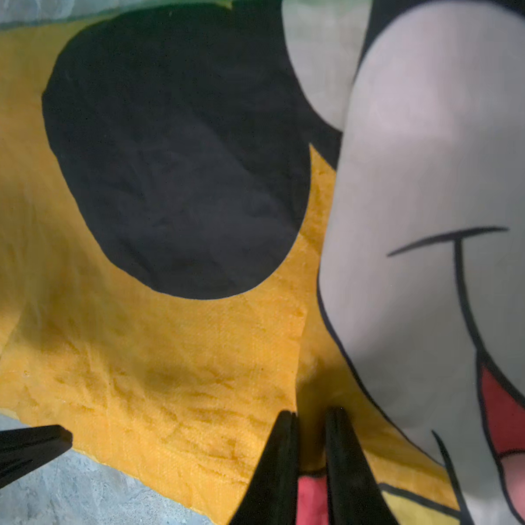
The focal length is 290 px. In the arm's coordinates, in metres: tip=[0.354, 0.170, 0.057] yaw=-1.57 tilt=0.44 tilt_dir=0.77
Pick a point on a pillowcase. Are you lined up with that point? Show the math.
Pillowcase: at (150, 364)
Spot straight below the gripper: (304, 422)
Gap right in the image ≈ -0.106 m
Gap up in the image ≈ -0.017 m (measured parallel to the ground, though from here the point appears above the landing spot)
Image right, in the arm's axes = (cos(yaw), sin(yaw)) = (cos(-1.57), sin(-1.57)) = (0.001, -1.000)
Image up, in the arm's axes = (-sin(yaw), cos(yaw)) = (1.000, 0.001)
Move = gap right × image right + gap up × image up = -0.106 × (0.001, -1.000) + (-0.017) × (1.000, 0.001) = (-0.017, 0.106) m
Target = tip + move = (0.354, 0.170) + (-0.017, 0.106) = (0.337, 0.276) m
Length of the move = √((-0.017)² + 0.106²) = 0.107 m
Lined up (within 0.02 m)? 0.107 ≥ 0.02, so no
